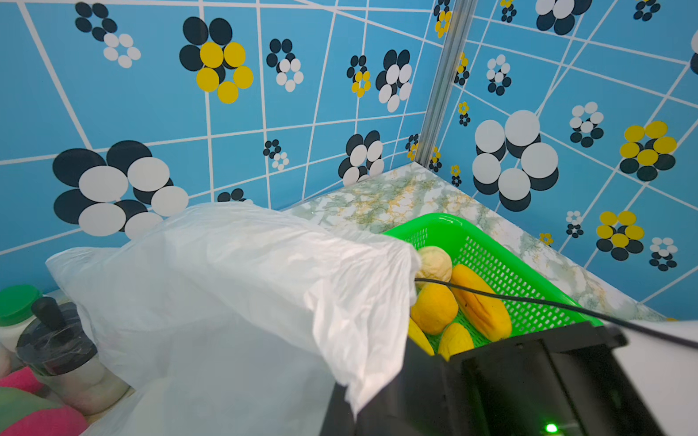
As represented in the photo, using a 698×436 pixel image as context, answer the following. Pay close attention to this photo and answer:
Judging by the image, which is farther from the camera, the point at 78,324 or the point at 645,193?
the point at 645,193

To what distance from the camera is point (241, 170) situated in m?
0.562

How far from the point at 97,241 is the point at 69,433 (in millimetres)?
260

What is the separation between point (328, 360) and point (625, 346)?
13.8 centimetres

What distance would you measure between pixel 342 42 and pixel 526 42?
400mm

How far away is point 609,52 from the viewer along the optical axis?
0.532 metres

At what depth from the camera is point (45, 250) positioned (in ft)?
1.407

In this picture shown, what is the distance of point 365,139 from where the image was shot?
73.2cm

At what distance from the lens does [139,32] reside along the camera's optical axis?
0.372 metres

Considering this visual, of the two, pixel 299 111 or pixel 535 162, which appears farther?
pixel 535 162

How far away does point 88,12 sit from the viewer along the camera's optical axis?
33.7 centimetres

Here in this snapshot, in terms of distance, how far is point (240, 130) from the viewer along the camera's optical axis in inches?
20.51

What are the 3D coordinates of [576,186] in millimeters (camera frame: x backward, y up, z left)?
(-634, 63, -489)

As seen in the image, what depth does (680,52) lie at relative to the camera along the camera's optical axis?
46.7cm

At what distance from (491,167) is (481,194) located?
0.076 meters

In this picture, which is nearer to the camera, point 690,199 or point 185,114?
point 185,114

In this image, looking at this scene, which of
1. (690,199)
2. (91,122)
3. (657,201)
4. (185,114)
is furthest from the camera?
(657,201)

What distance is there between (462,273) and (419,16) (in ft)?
1.696

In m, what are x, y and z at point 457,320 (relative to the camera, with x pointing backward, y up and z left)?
(-0.480, -0.153, -0.176)

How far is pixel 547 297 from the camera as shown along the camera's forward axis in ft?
1.401

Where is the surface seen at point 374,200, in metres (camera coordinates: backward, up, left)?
(-0.703, 0.039, -0.063)

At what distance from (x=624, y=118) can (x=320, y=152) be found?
0.586m

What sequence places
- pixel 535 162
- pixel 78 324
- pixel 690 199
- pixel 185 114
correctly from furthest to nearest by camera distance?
pixel 535 162 → pixel 690 199 → pixel 185 114 → pixel 78 324
